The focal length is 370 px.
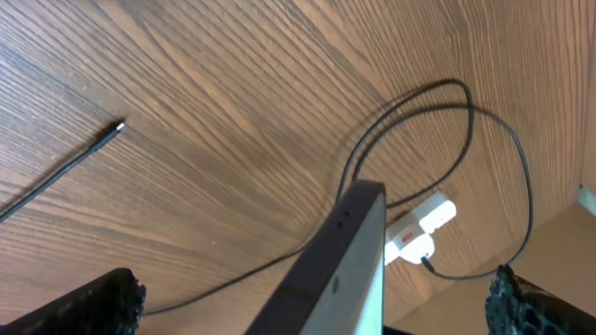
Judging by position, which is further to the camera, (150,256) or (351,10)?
(150,256)

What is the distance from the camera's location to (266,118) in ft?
1.141

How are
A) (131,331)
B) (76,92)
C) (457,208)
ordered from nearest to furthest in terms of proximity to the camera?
(131,331) → (76,92) → (457,208)

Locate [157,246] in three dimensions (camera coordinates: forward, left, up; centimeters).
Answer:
(41.4, 15.3, -8.6)

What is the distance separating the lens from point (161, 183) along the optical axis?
14.09 inches

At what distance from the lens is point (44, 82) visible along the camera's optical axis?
0.864 ft

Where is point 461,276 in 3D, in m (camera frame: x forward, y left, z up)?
(0.838, -0.383, -0.255)

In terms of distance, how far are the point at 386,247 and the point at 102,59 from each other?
44.4cm

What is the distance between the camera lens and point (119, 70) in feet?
0.902

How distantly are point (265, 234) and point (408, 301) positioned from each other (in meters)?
0.509

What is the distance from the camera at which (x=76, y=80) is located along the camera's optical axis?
0.270 metres

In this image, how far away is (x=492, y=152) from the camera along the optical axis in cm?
52.5

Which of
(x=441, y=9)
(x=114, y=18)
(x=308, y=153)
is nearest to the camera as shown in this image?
(x=114, y=18)

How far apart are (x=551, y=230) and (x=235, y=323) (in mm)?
707

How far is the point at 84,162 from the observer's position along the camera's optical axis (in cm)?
31.5

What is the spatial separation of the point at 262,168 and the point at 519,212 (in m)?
0.586

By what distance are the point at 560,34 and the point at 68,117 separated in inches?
20.11

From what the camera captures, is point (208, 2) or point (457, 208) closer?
point (208, 2)

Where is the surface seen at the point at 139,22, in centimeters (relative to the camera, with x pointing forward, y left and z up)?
(25.7, 10.9, 10.0)

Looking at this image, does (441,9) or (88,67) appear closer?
(88,67)

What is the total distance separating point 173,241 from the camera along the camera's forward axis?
419 millimetres

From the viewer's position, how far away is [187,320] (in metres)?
0.540

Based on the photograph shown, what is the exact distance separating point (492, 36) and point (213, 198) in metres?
0.343
